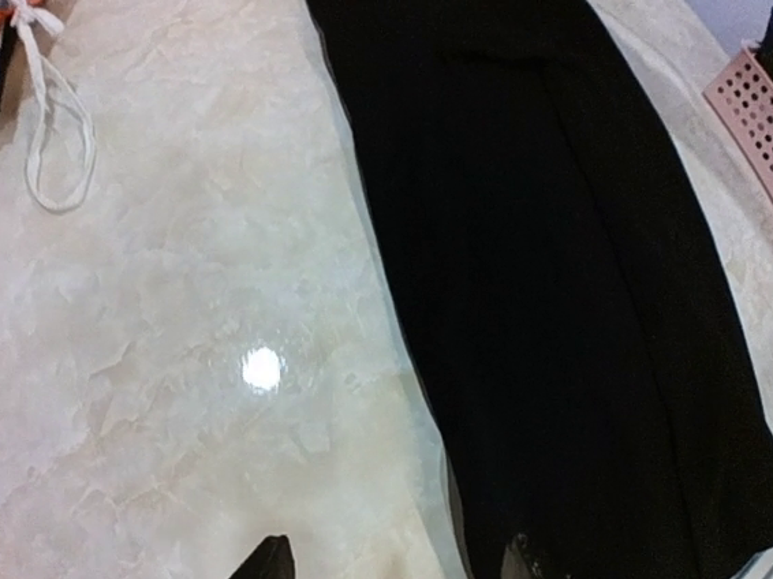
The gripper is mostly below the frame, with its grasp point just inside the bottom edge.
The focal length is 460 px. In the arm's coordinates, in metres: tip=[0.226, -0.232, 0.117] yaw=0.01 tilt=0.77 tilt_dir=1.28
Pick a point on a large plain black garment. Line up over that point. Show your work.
Large plain black garment: pixel (561, 294)
Going straight down, the gripper lands at: (326, 507)
Gap right in the image ≈ 0.131 m
Gap up in the image ≈ 0.115 m
Image right, in the arm's axes = (cos(yaw), sin(yaw)) = (cos(0.01), sin(0.01)) = (1.000, 0.010)
Image up, in the arm's axes = (-sin(yaw), cos(yaw)) = (-0.010, 1.000)
Move = gap right × image right + gap up × image up = 0.131 × (1.000, 0.010) + 0.115 × (-0.010, 1.000) = (0.130, 0.116) m
Goal = tip + move = (0.226, -0.232) + (0.130, 0.116) = (0.356, -0.116) m
Length of the move = √(0.130² + 0.116²) = 0.174 m
Lined up before moving (within 0.02 m)? 0.174 ≥ 0.02, so no
